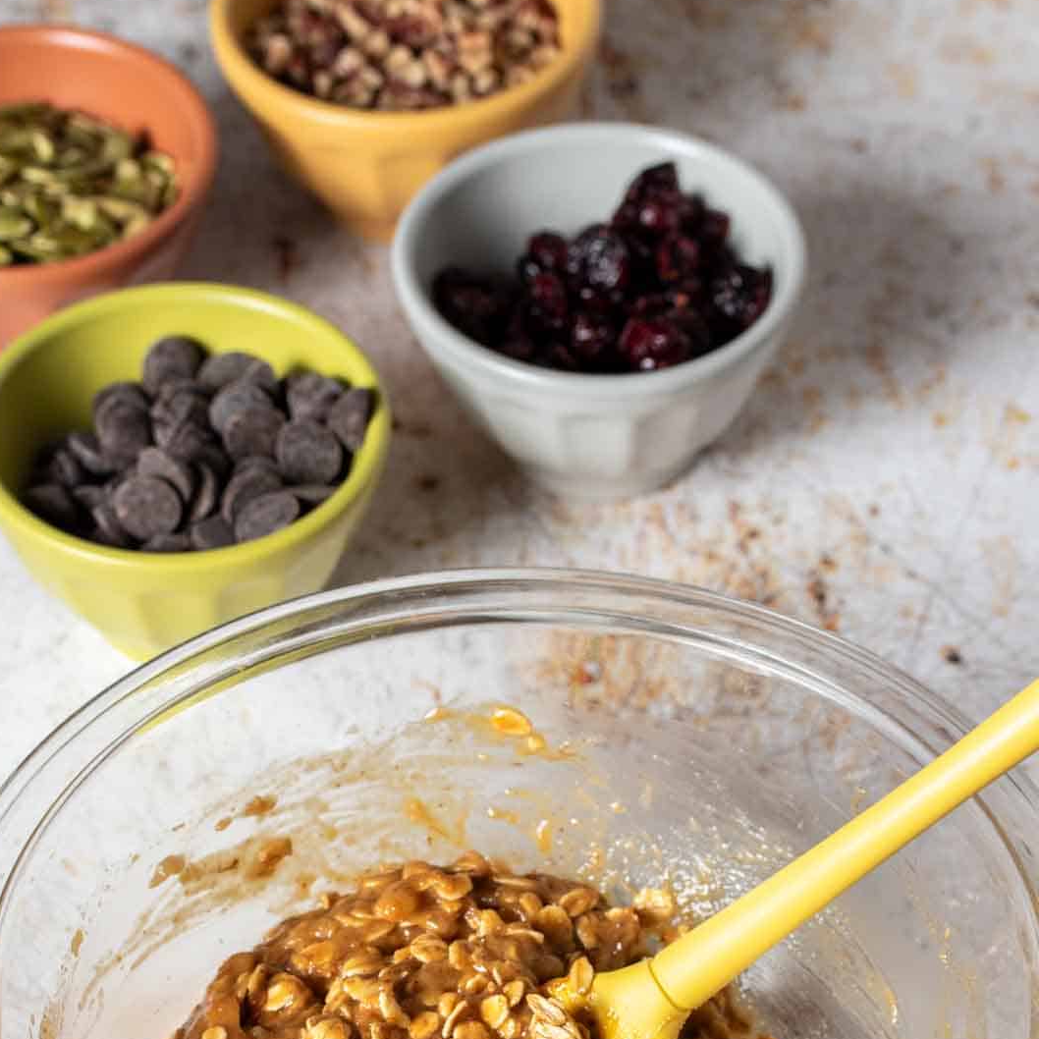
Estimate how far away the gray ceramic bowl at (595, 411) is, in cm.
86.0
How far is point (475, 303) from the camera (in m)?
0.86
